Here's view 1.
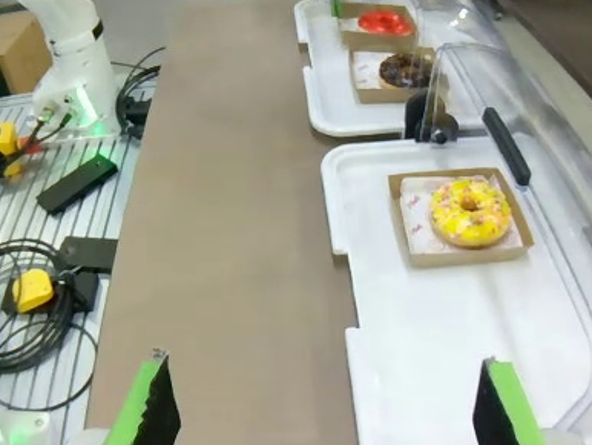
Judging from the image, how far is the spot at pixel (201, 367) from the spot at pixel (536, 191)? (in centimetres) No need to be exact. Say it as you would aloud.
Thirty-five centimetres
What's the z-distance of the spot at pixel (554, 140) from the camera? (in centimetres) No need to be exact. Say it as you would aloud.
Forty-four centimetres
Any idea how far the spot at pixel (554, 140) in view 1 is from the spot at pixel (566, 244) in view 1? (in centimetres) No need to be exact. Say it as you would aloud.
Twelve centimetres
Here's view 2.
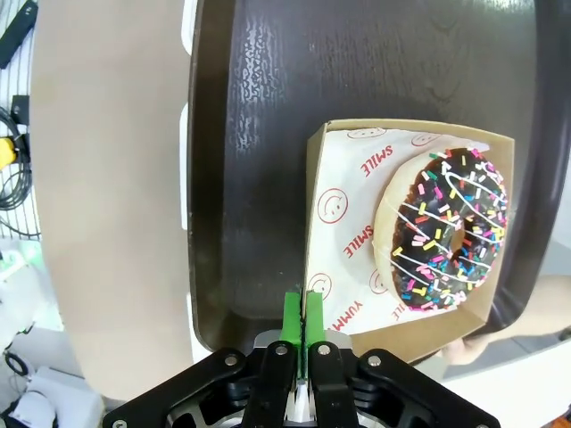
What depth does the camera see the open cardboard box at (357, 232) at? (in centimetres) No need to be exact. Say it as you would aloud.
Fifteen centimetres
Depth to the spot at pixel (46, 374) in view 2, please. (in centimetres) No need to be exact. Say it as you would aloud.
One hundred fifty-two centimetres
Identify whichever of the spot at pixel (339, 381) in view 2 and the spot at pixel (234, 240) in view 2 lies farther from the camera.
The spot at pixel (234, 240) in view 2
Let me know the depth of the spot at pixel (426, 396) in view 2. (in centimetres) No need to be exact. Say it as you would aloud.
Eight centimetres
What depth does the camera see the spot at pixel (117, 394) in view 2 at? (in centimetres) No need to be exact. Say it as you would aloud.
Fifty-four centimetres
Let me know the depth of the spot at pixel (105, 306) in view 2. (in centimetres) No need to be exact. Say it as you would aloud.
Forty-seven centimetres
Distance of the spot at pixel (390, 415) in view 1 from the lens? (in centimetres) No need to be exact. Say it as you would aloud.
Forty-eight centimetres
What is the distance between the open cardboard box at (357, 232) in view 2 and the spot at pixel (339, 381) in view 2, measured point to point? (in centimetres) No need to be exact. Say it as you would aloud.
Eight centimetres
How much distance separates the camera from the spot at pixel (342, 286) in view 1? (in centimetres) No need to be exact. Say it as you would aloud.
Fifty-nine centimetres
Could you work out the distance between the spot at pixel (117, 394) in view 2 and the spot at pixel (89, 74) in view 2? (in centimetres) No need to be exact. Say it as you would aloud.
Sixty centimetres
